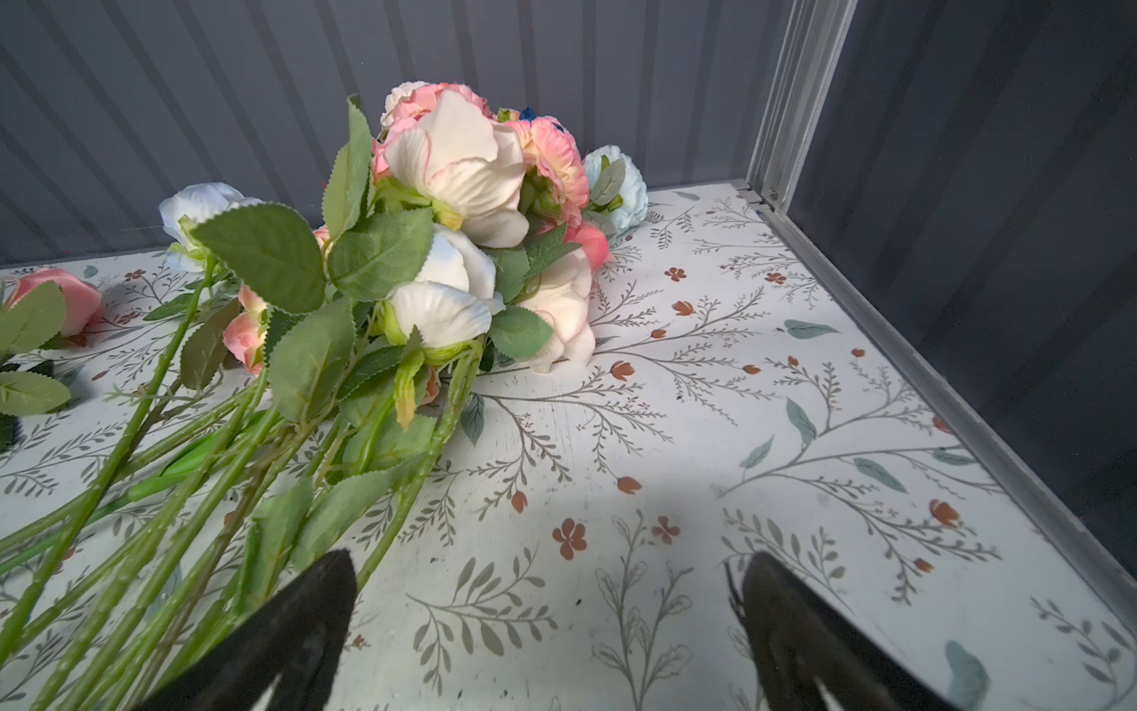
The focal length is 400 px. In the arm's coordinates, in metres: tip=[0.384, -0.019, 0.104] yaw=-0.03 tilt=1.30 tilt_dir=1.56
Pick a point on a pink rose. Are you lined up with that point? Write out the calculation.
Pink rose: pixel (551, 151)
Where the gripper would land, going straight down: (558, 669)
Offset right in the image ~ 0.006 m
Offset up in the image ~ 0.217 m
Image right, in the arm's axes = (cos(yaw), sin(yaw)) = (cos(-0.03), sin(-0.03)) = (1.000, -0.030)
Image up, in the arm's axes = (-sin(yaw), cos(yaw)) = (0.030, 1.000)
Move = offset right * image right + offset up * image up = 0.006 * (1.000, -0.030) + 0.217 * (0.030, 1.000) = (0.013, 0.217) m
Target = tip + move = (0.384, -0.019) + (0.013, 0.217) = (0.397, 0.198) m
Distance to move = sqrt(0.013**2 + 0.217**2) = 0.217 m
Lined up (within 0.02 m)? 0.217 >= 0.02, so no
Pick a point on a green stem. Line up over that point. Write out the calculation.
Green stem: pixel (463, 376)
Where the gripper would land, going straight down: (558, 669)
Offset right in the image ~ -0.043 m
Offset up in the image ~ 0.105 m
Image right, in the arm's axes = (cos(yaw), sin(yaw)) = (cos(-0.03), sin(-0.03)) = (1.000, -0.030)
Image up, in the arm's axes = (-sin(yaw), cos(yaw)) = (0.030, 1.000)
Move = offset right * image right + offset up * image up = -0.043 * (1.000, -0.030) + 0.105 * (0.030, 1.000) = (-0.040, 0.106) m
Target = tip + move = (0.384, -0.019) + (-0.040, 0.106) = (0.344, 0.087) m
Distance to move = sqrt((-0.040)**2 + 0.106**2) = 0.113 m
Lined up to begin with (within 0.02 m)? 0.113 >= 0.02, so no
